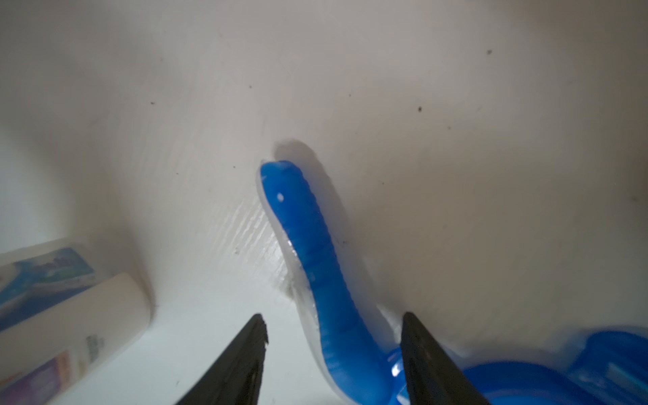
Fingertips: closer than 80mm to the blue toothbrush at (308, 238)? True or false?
true
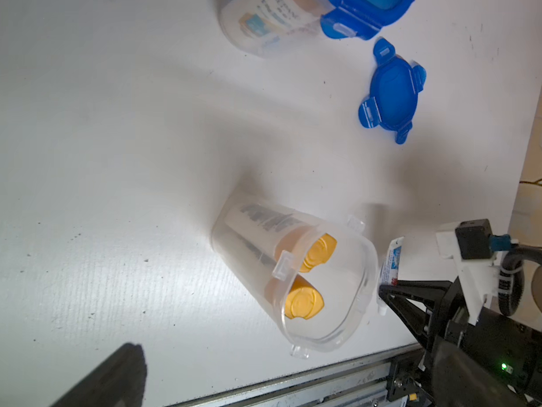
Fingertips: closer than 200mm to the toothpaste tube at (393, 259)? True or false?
false
